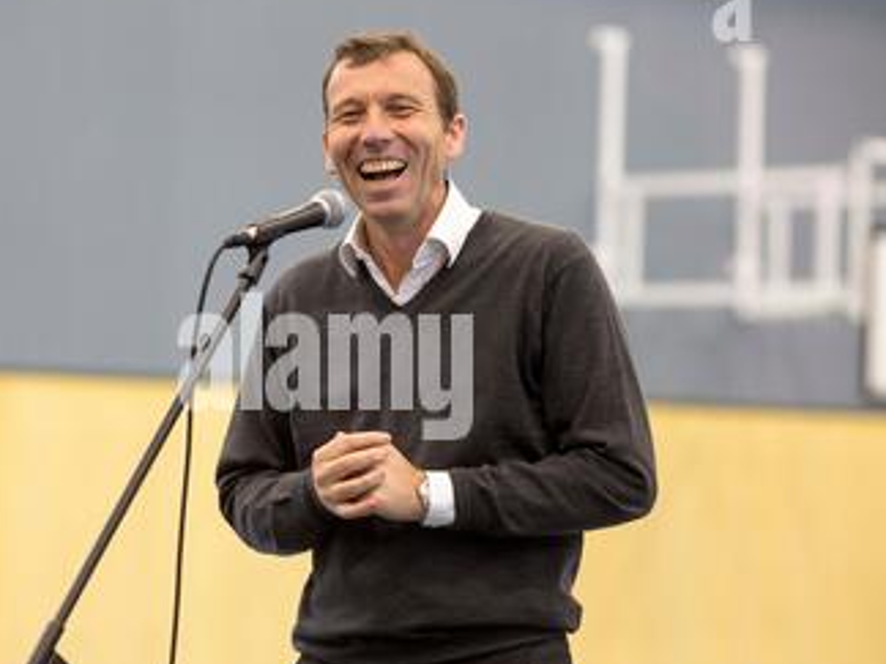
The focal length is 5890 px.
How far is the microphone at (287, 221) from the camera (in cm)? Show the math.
Edge pixels: (224, 248), (342, 193)
True size across the view ≈ 15.7 cm
Apparent size = √((342 − 224)² + (248 − 193)²) = 130 px
Distance = focal length × true size ÷ apparent size = 5890 × 15.7 ÷ 130 = 711.3 cm
